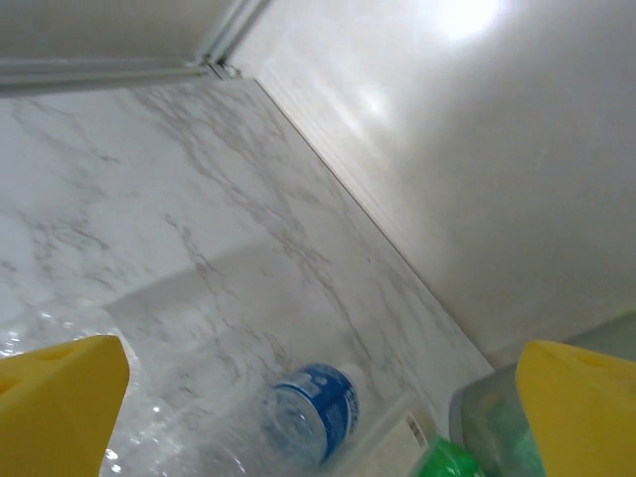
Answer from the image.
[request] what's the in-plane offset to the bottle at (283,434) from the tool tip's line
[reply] left by 27 millimeters / down by 192 millimeters
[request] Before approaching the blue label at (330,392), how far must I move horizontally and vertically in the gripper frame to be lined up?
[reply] right by 7 millimeters / down by 167 millimeters
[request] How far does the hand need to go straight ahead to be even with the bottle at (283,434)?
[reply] about 106 millimeters
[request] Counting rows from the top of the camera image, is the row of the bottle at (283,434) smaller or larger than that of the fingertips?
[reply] larger
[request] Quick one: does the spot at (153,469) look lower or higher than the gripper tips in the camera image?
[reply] lower
